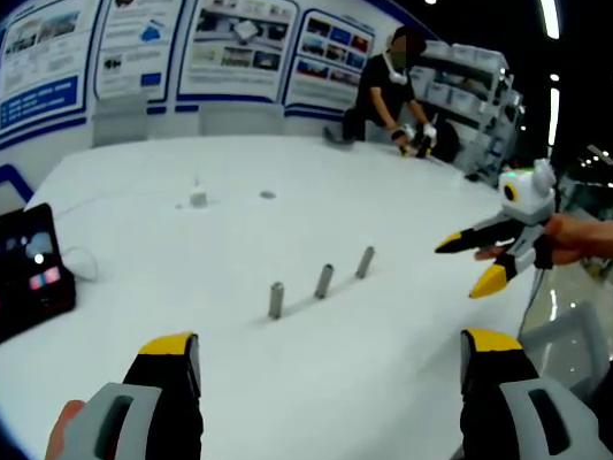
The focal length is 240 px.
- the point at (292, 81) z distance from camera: 203 cm.
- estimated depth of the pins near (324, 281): 32 cm.
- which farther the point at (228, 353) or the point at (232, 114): The point at (232, 114).
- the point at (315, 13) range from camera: 164 cm.
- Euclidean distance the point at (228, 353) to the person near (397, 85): 163 cm.
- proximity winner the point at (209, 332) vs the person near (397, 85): The point at (209, 332).
